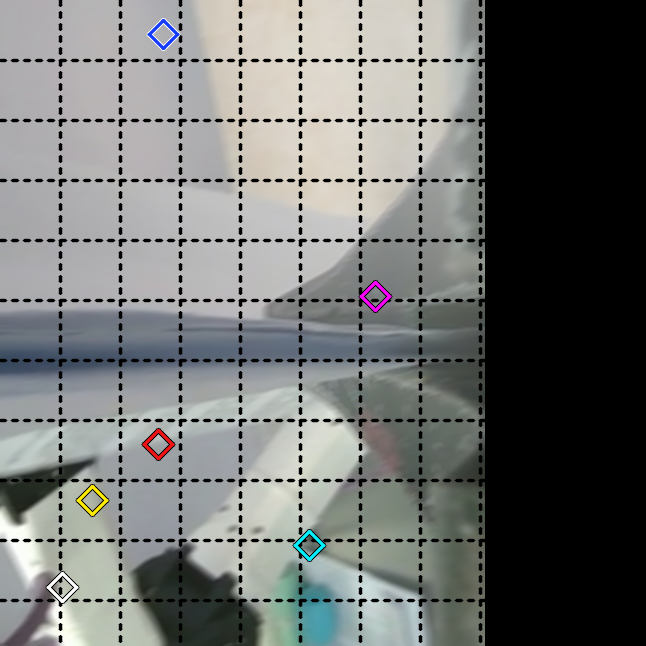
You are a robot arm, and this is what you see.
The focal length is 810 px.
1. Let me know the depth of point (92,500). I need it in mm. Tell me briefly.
It's roughly 449 mm from the lens.
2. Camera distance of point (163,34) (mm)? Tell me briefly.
Maybe 897 mm.
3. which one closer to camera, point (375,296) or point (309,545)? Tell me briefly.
Should be point (375,296).
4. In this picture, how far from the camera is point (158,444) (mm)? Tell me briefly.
Point (158,444) sits about 905 mm away.
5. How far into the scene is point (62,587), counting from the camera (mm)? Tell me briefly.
Its depth is about 459 mm.
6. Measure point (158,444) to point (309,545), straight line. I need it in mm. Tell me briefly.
Around 236 mm.
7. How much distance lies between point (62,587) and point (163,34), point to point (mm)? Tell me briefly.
About 646 mm, straight-line.
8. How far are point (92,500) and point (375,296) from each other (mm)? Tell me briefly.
It's about 381 mm.
